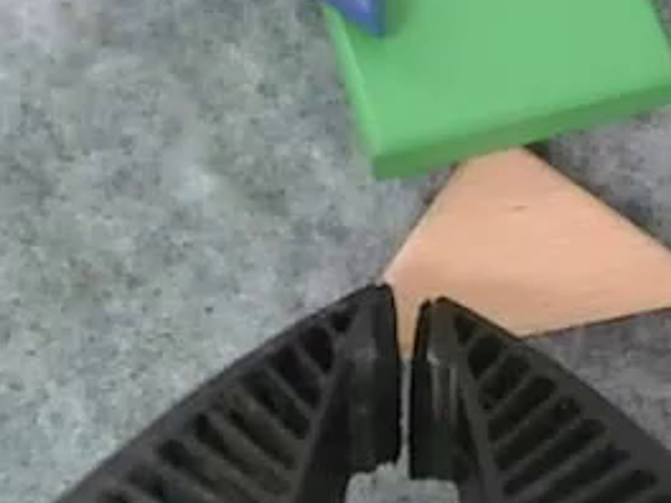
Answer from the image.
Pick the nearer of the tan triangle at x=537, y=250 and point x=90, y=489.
point x=90, y=489
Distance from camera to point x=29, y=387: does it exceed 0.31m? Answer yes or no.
no
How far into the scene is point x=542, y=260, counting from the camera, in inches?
5.0in
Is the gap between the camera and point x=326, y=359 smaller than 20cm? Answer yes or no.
yes
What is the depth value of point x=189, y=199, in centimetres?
13.7cm
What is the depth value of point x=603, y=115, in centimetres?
12.4cm
